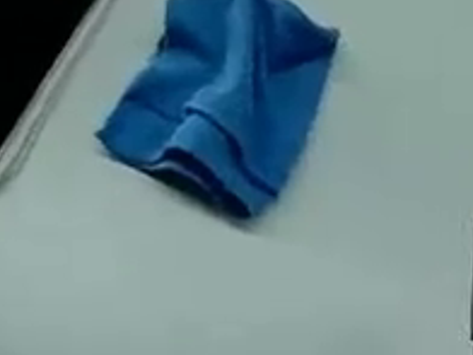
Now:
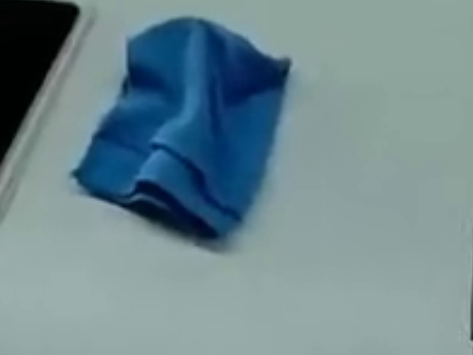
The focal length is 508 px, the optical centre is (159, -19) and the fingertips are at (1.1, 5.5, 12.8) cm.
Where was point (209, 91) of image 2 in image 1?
[253, 58]
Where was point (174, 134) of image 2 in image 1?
[212, 100]
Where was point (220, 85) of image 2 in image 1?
[265, 52]
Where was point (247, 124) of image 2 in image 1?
[291, 95]
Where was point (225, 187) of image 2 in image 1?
[263, 160]
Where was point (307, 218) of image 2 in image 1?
[344, 201]
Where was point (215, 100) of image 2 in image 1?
[259, 67]
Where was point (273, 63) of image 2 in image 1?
[323, 33]
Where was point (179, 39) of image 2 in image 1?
[223, 1]
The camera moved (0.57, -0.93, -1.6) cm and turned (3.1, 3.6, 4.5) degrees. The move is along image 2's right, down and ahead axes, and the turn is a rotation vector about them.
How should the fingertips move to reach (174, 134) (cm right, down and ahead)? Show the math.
Match in image 1: (212, 100)
Lens distortion: small
With the camera's turn undone = (212, 100) rotated by (-3.1, -3.6, -4.5) degrees = (191, 125)
Shift in x = 191 - 174 = 17 px
Pixels from centre = 191 - 159 = 32 px
Depth = (focal length · move right - pixels from centre · move ahead) / shift = (508 · 0.57 - 32 · (-1.6)) / 17 = (289.56 - (-51.2)) / 17 = 340.76 / 17 = 20.0 cm
Right of the camera = (x - centre x) · depth / focal length = (174 - 159) · 20.0 / 508 = 0.6 cm
Down from the camera = (y - centre y) · depth / focal length = (134 - (-19)) · 20.0 / 508 = 6.0 cm
From the fingertips = (right, down, depth) - fingertips = (0.6, 6.0, 20.0) - (1.1, 5.5, 12.8) = (-0.5, 0.5, 7.2) cm
Is that point where the fingertips would close? no
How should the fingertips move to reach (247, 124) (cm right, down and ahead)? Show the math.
Match in image 1: (291, 95)
Lens distortion: small
With the camera's turn undone = (291, 95) rotated by (-3.1, -3.6, -4.5) degrees = (268, 113)
Shift in x = 268 - 247 = 21 px
Pixels from centre = 268 - 159 = 109 px
Depth = (focal length · move right - pixels from centre · move ahead) / shift = (508 · 0.57 - 109 · (-1.6)) / 21 = (289.56 - (-174.4)) / 21 = 463.96 / 21 = 22.1 cm
Right of the camera ≈ 4.0 cm
Down from the camera ≈ 6.4 cm
From the fingertips = (right, down, depth) - fingertips = (4.0, 6.4, 22.1) - (1.1, 5.5, 12.8) = (2.9, 0.9, 9.3) cm
Is that point where the fingertips would close? no
